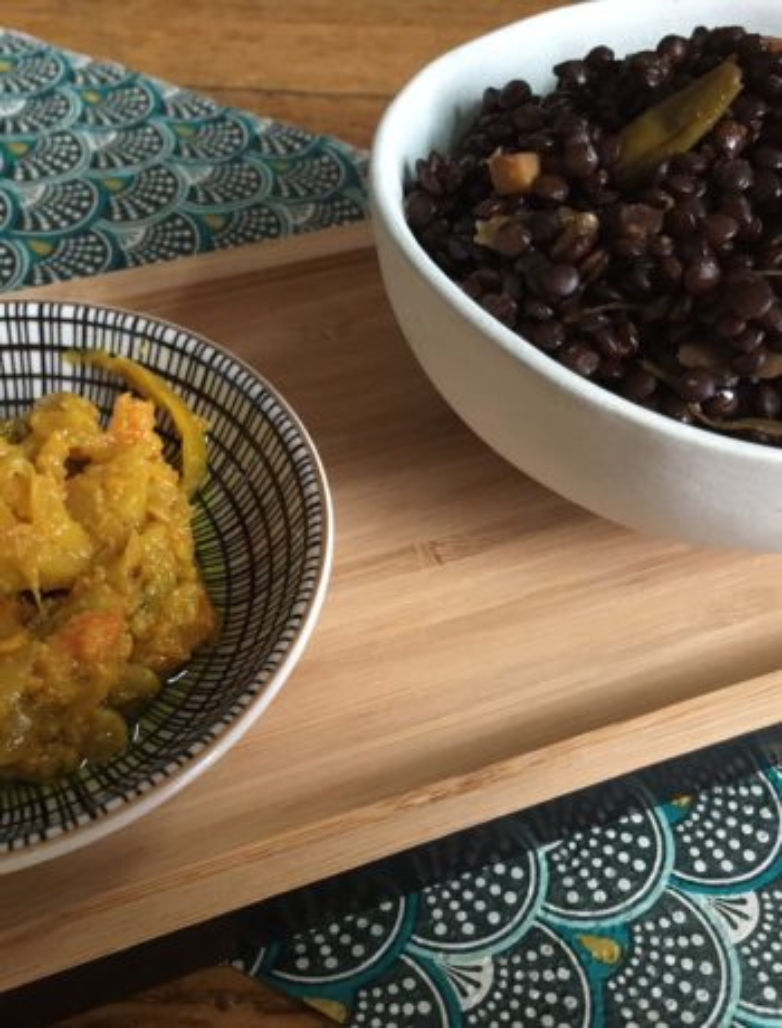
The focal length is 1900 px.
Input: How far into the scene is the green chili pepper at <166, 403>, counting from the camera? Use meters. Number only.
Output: 0.505
